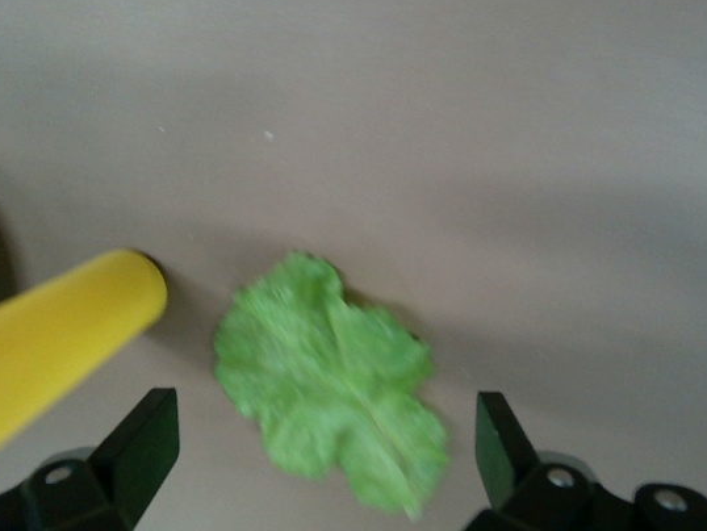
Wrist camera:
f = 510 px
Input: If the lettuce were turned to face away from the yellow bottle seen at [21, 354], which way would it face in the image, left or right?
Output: Right.
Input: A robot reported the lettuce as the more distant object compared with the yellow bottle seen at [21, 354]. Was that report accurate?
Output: Yes.
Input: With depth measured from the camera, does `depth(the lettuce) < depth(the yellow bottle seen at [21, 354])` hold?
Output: No.
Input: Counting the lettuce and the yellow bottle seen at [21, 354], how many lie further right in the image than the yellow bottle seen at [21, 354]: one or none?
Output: One.
